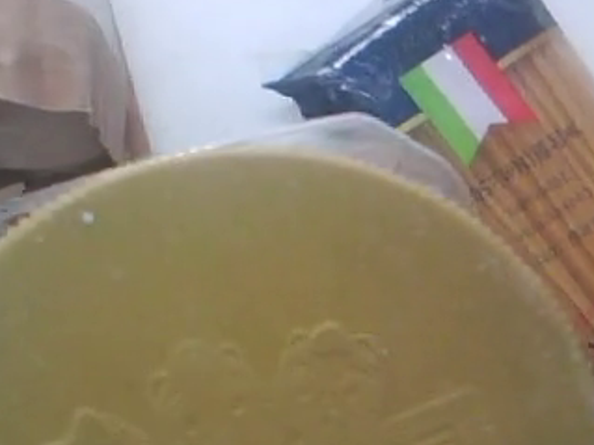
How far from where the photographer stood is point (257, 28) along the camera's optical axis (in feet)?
1.089

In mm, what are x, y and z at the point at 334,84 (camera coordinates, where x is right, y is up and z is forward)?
(12, 46, 309)

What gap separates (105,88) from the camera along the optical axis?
245 mm

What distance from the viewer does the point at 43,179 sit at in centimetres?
30.2

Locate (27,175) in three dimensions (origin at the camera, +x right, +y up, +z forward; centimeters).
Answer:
(-8.6, 1.5, 28.9)

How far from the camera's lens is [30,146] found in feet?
0.793

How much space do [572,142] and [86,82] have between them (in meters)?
0.166

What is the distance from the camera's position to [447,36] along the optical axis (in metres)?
0.311

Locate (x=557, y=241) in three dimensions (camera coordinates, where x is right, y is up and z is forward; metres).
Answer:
(0.083, -0.006, 0.300)

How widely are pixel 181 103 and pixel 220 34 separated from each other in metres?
0.028

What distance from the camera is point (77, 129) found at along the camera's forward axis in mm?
230

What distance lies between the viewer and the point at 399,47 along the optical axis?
1.018ft

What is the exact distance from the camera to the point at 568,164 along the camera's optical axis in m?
0.305

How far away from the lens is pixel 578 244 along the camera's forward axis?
0.988 ft
